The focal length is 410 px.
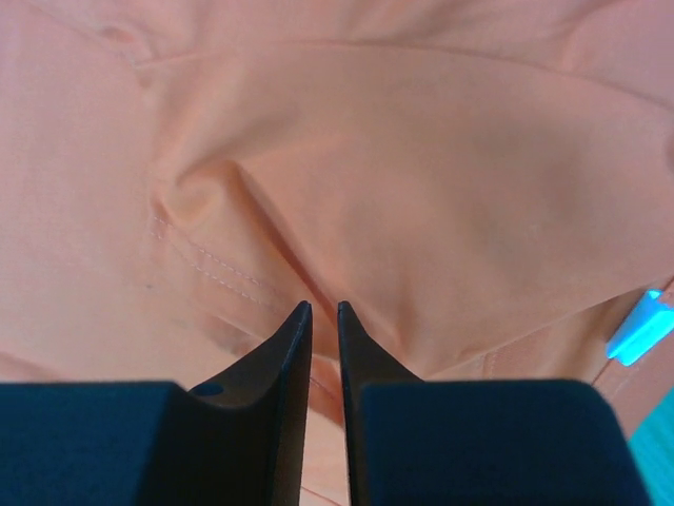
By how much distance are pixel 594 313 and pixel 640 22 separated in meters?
0.10

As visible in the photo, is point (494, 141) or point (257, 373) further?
point (494, 141)

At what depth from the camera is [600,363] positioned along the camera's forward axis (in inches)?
6.74

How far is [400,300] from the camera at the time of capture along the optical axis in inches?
6.97

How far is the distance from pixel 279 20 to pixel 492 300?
13.1cm

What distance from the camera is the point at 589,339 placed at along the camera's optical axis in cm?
16.7

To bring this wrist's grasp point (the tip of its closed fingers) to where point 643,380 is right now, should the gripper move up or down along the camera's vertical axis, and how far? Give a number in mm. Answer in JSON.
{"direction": "down", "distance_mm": 33}

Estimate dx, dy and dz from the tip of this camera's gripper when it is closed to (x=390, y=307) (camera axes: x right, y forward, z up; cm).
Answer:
(2.8, 3.0, -0.3)

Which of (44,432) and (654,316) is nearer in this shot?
(44,432)

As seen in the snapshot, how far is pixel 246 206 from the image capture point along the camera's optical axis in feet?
0.56

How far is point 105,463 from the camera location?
0.098ft

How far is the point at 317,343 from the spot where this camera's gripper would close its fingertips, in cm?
5.1

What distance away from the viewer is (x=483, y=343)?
178 mm

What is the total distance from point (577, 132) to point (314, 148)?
0.295ft

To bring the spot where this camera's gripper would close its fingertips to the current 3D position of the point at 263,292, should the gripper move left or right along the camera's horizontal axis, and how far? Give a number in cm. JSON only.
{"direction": "left", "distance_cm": 2.9}

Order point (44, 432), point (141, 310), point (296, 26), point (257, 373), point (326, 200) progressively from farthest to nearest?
point (141, 310)
point (326, 200)
point (296, 26)
point (257, 373)
point (44, 432)

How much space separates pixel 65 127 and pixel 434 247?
16.1 centimetres

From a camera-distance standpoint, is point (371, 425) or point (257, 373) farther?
point (257, 373)

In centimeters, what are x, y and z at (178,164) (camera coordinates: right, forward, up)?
(-6.6, 16.9, 3.7)

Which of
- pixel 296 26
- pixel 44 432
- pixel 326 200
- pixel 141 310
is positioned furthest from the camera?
pixel 141 310

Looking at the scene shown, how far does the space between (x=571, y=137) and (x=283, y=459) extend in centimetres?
13.0

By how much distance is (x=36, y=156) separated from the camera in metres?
0.18

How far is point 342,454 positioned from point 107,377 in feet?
0.47

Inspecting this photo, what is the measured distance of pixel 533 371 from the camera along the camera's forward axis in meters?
0.18

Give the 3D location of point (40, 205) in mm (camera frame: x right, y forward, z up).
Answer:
(-142, 194, 24)

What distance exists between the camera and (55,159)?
18.0 centimetres

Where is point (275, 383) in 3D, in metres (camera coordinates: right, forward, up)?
(-0.012, 0.077, -0.024)
